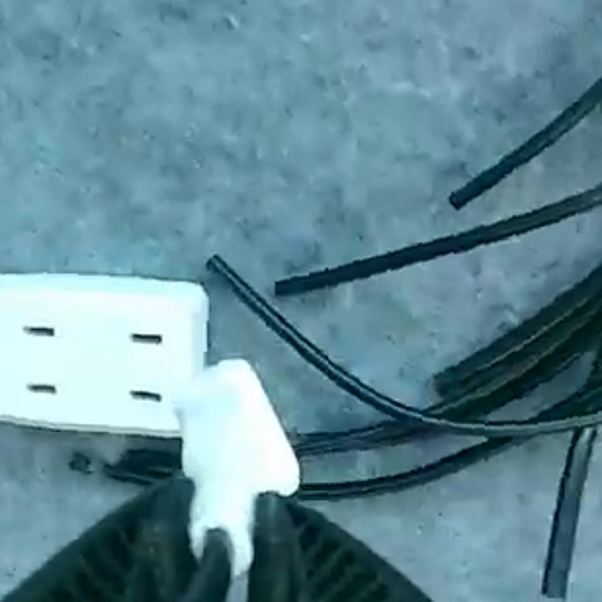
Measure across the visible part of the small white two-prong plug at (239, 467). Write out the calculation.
Physical span ≈ 1.8 cm
Endpoints: (184, 473), (297, 462)
Apparent span = √((297 - 184)² + (473 - 462)²) = 114 px
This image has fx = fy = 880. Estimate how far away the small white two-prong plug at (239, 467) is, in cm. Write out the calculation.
Distance from the camera = focal length × physical span / apparent span = 880 × 1.8 / 114 = 13.9 cm
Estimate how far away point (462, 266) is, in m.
0.181
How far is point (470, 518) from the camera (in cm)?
19.5
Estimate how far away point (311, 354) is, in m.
0.180
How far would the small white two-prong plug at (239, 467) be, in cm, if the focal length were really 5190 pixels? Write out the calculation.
Distance from the camera = focal length × physical span / apparent span = 5190 × 1.8 / 114 = 81.9 cm
